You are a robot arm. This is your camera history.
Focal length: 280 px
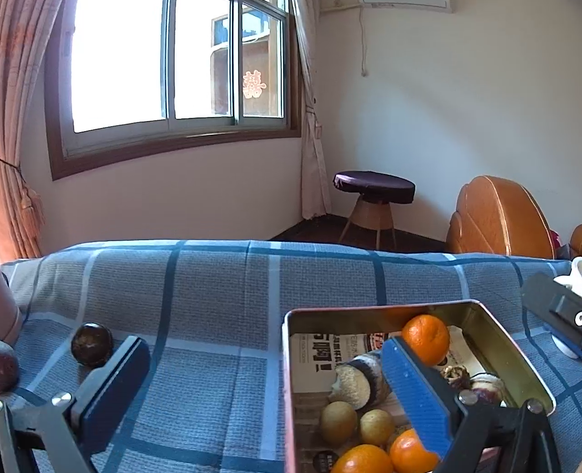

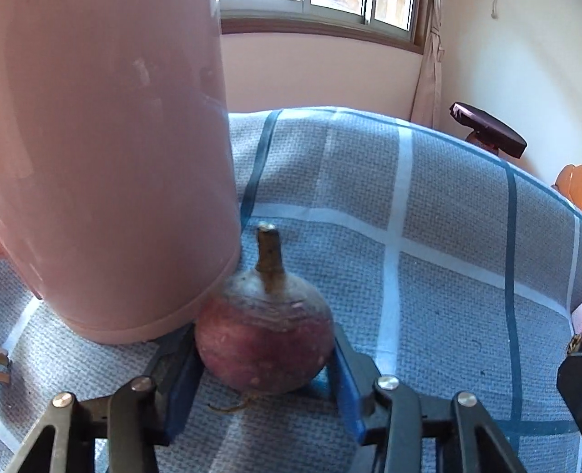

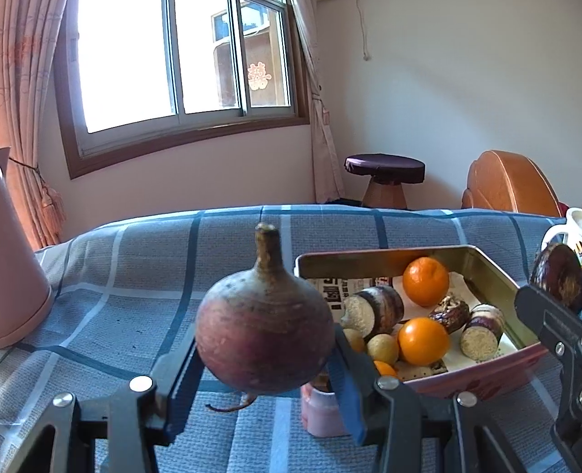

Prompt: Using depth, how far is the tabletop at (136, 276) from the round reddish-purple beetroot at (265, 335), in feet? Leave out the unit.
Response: 0.9

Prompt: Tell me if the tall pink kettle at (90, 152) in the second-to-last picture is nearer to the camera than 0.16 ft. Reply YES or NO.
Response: NO

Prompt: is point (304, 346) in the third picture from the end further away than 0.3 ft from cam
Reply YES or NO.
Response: YES

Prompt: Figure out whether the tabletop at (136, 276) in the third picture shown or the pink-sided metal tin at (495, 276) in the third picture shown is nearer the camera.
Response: pink-sided metal tin

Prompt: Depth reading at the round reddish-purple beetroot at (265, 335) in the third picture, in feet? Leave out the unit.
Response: 0.3

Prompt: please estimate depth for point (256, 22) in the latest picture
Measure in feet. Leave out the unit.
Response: 5.3

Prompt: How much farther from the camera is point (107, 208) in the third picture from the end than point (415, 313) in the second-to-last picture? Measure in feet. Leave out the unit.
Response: 2.6

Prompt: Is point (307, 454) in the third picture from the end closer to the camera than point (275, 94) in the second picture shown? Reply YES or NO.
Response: YES

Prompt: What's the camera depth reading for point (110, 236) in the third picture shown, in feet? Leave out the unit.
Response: 1.0

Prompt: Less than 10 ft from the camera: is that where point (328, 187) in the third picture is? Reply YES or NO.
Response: YES

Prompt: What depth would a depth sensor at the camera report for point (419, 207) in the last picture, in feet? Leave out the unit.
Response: 7.7

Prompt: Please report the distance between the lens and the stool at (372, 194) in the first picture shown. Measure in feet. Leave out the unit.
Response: 6.0

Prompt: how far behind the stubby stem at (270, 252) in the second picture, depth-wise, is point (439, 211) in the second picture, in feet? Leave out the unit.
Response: 0.3

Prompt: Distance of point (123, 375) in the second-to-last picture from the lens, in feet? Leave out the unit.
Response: 0.3

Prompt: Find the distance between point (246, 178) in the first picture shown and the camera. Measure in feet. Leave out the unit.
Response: 5.7

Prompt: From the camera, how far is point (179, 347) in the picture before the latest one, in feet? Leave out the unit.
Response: 0.3

